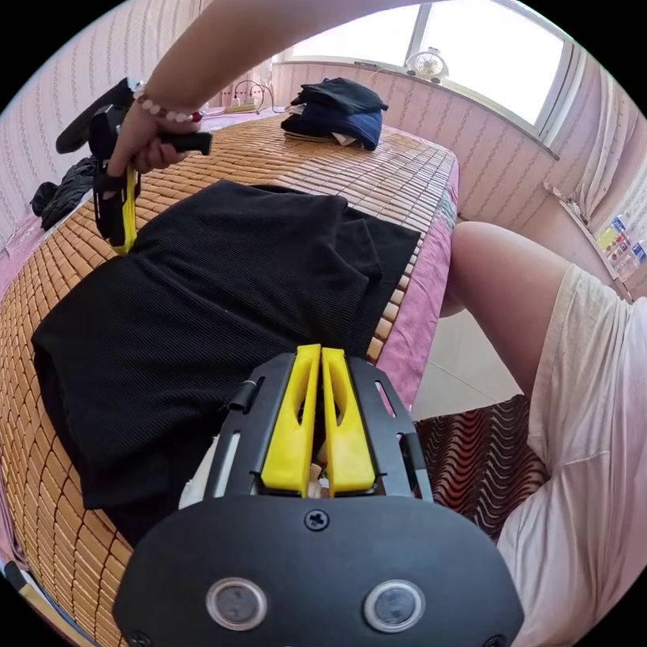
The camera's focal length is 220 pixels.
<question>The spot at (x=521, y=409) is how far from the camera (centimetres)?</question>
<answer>23.5 centimetres.</answer>
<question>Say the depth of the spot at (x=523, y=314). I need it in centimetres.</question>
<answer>24.8 centimetres.</answer>
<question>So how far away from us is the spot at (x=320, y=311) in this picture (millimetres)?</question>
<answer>208 millimetres.</answer>
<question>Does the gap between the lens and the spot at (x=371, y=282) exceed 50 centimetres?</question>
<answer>No.</answer>
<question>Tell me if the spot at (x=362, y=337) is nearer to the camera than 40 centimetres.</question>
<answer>Yes.</answer>
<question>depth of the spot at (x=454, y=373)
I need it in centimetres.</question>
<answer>88.2 centimetres.</answer>
